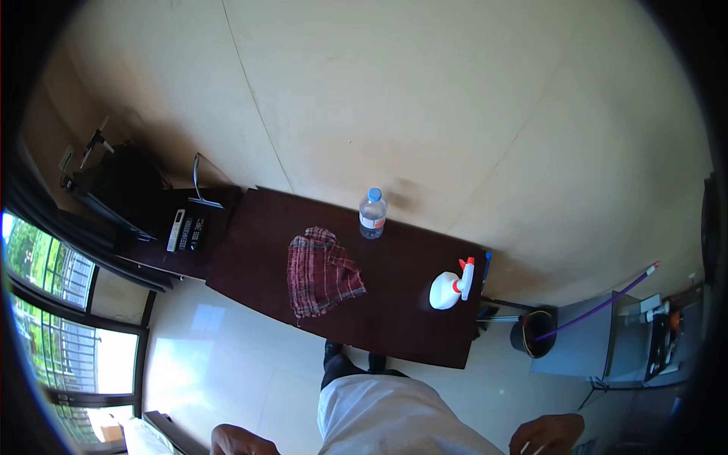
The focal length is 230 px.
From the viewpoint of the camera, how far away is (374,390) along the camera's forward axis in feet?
1.341

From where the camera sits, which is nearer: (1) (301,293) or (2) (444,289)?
(2) (444,289)

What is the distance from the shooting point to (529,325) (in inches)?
44.11

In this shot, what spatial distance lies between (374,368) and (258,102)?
4.342 feet

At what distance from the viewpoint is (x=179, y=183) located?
885 mm

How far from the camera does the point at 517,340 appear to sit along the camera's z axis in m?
1.187

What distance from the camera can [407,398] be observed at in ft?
1.131

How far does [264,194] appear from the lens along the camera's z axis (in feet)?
2.697

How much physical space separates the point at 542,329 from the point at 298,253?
1515 millimetres

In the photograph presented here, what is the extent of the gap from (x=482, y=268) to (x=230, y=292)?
824 mm

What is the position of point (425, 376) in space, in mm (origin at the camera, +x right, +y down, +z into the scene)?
(353, 816, 1115)

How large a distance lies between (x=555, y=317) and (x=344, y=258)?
4.725ft

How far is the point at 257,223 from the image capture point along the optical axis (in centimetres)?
77.1

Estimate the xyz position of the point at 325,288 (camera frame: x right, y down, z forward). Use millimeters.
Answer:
(-112, 165, 667)

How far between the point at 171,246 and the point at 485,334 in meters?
1.780

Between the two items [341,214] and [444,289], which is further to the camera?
[341,214]

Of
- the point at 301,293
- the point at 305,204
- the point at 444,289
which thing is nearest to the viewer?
the point at 444,289

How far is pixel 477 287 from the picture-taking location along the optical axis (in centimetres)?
67.2

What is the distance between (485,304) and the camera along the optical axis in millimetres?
1331

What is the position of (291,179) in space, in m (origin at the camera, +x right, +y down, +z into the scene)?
(-0.229, -0.168, 0.704)

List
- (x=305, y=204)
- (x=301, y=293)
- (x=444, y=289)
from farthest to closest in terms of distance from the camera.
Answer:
1. (x=305, y=204)
2. (x=301, y=293)
3. (x=444, y=289)

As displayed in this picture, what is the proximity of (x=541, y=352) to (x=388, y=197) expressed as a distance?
58.35 inches
